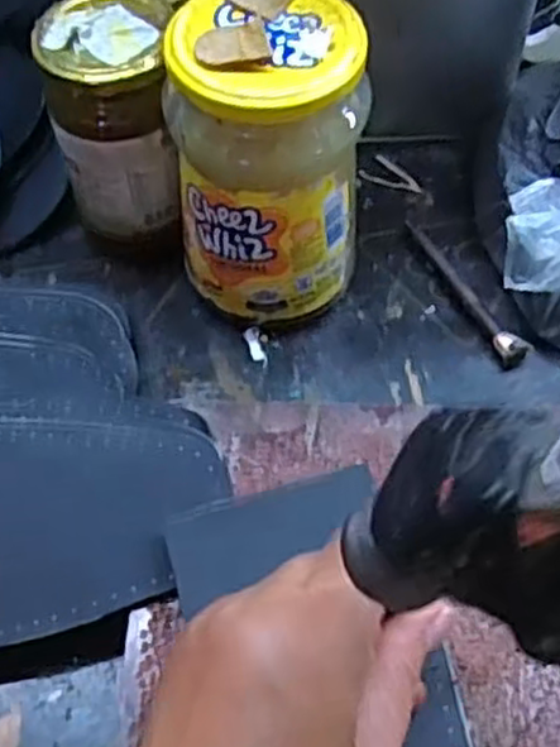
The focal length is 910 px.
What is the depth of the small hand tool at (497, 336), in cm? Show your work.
Edges: (404, 226), (527, 356)
True size across the line of sight: about 8.3 cm
Size in the image = sqrt((527 - 404)^2 + (356 - 226)^2) = 179 px
Depth = focal length * true size / size in the image = 910 * 8.3 / 179 = 42.2 cm
